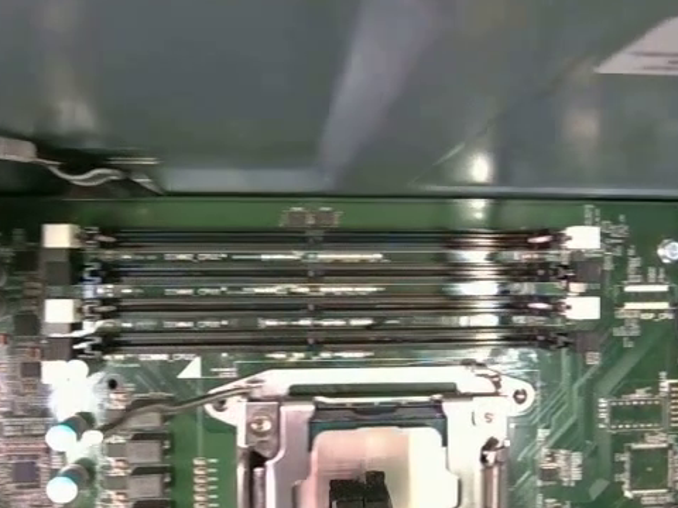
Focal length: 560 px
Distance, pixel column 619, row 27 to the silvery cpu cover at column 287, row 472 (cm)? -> Approximately 14.1 cm
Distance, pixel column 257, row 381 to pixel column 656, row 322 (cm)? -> Approximately 13.1 cm
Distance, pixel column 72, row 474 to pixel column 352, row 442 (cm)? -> Approximately 8.2 cm
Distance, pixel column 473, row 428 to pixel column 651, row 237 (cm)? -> Approximately 8.7 cm
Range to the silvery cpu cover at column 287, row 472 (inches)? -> Approximately 6.4 in
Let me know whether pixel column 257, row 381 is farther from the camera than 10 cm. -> Yes
